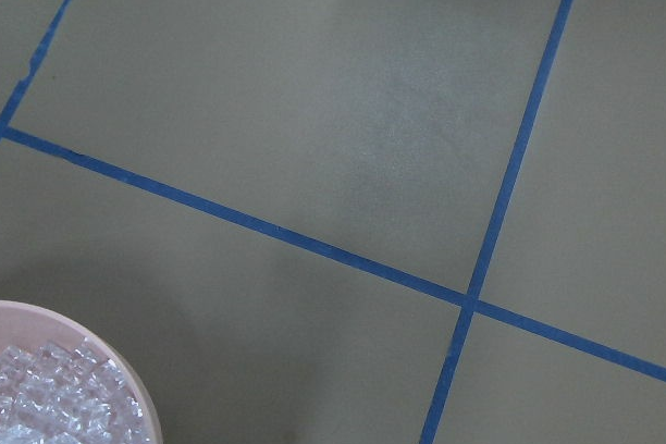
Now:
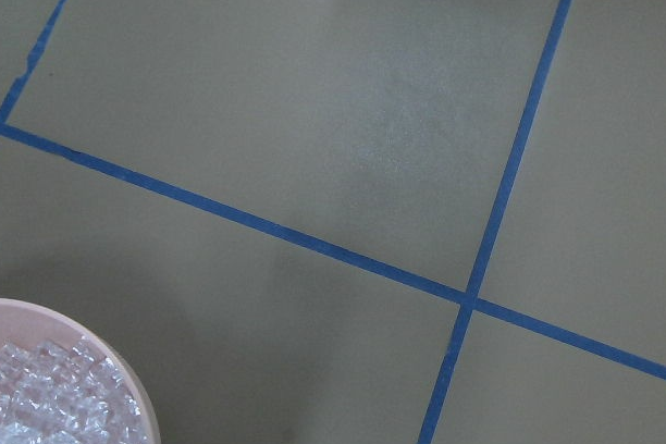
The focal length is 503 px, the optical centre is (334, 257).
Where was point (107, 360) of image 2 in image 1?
[109, 362]
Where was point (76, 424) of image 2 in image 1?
[79, 426]
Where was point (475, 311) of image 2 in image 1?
[475, 313]
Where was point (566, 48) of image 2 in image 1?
[566, 51]
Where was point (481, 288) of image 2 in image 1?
[482, 291]
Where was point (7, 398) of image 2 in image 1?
[9, 400]
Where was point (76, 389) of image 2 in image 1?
[79, 390]
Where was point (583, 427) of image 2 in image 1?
[584, 428]
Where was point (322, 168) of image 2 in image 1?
[324, 170]
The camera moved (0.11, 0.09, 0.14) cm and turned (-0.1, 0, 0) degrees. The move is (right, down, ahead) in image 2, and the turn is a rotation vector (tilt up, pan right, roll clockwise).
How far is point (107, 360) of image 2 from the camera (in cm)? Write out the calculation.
Same point in image 1: (109, 362)
Lens distortion: small
Corrected for the turn = (109, 362) rotated by (0.1, 0, 0) degrees = (109, 361)
Disparity in x = 109 - 107 = 2 px, too small to triangulate
Depth ≈ 33.2 cm
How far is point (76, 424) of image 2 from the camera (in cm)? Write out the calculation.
Same point in image 1: (79, 426)
Lens distortion: small
Corrected for the turn = (79, 426) rotated by (0.1, 0, 0) degrees = (79, 425)
Disparity in x = 79 - 76 = 3 px, too small to triangulate
Depth ≈ 32.5 cm
